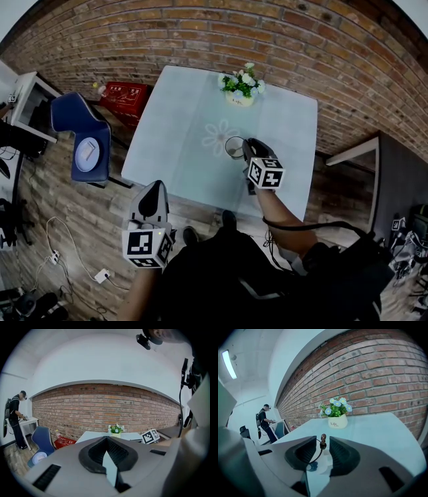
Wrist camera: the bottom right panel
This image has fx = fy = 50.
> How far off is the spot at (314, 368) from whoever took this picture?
That's 0.40 m.
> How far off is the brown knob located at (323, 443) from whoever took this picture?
That's 0.10 m.
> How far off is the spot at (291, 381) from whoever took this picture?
That's 0.66 m.
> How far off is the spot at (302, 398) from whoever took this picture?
That's 0.65 m.
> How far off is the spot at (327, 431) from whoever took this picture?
That's 0.31 m.
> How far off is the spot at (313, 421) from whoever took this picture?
That's 0.57 m.
